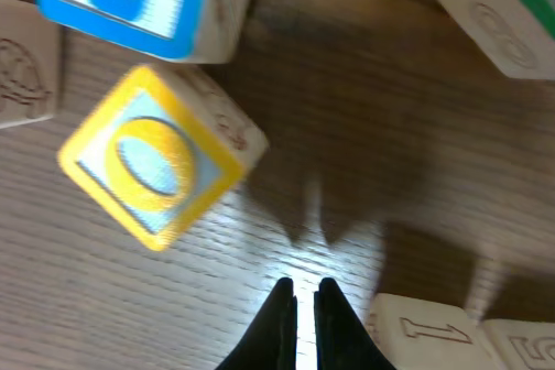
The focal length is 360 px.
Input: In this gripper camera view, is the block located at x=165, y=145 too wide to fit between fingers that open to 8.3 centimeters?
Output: No.
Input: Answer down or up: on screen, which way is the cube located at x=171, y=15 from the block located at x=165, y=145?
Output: Up.
